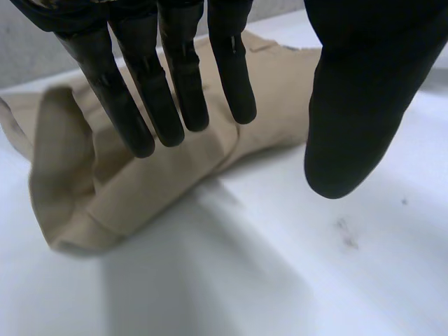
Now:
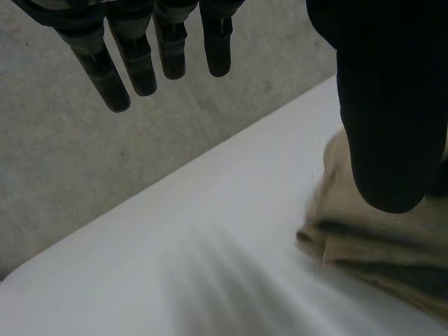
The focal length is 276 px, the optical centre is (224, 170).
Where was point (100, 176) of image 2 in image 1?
out of view
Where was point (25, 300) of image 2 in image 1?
out of view
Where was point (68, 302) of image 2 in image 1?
out of view
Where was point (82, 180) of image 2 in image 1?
out of view
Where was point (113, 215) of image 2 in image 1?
out of view
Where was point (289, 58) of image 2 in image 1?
out of view
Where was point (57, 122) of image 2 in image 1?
out of view
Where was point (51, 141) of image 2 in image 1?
out of view
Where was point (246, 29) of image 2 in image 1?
out of view
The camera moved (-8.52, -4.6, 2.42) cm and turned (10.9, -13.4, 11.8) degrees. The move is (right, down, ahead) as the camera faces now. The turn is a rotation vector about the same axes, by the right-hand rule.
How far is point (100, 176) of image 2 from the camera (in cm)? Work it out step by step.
Same point in image 1: out of view, so can't triangulate
Depth by eye ~ 63.5 cm
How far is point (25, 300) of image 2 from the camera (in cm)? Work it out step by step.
Same point in image 1: out of view, so can't triangulate
Depth by eye ~ 48.1 cm
